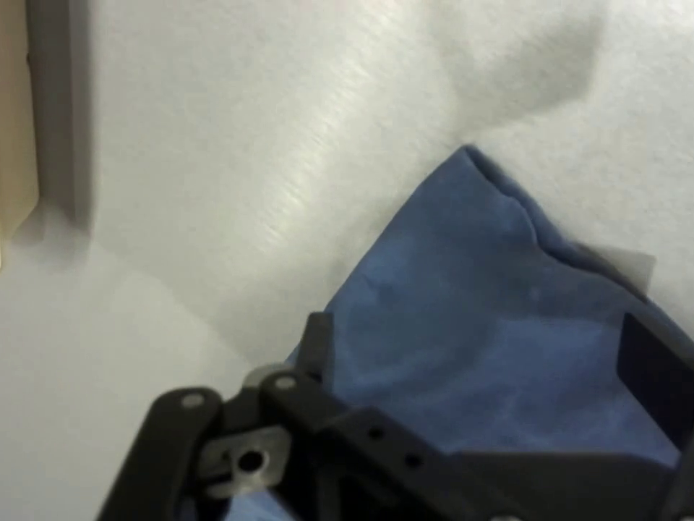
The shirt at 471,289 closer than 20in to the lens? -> yes
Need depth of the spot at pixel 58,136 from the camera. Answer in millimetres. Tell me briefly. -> From where the picture was taken, the spot at pixel 58,136 is about 300mm away.
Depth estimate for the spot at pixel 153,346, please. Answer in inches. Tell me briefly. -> The depth of the spot at pixel 153,346 is 13.7in.
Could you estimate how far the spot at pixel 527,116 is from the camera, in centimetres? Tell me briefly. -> The distance from the camera to the spot at pixel 527,116 is 18.7cm.
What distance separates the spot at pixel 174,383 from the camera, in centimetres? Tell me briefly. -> The spot at pixel 174,383 appears at a camera distance of 35.6cm.
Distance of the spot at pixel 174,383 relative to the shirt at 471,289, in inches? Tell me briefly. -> Going straight from the shirt at 471,289 to the spot at pixel 174,383 covers 8.9in.
